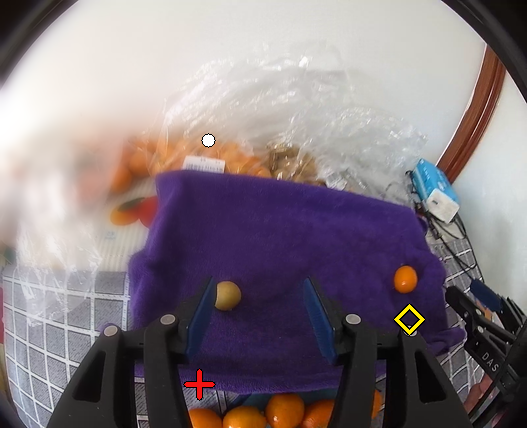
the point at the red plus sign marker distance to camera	103 millimetres.
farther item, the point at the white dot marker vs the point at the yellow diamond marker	The point at the white dot marker.
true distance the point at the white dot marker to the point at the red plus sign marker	268 millimetres.
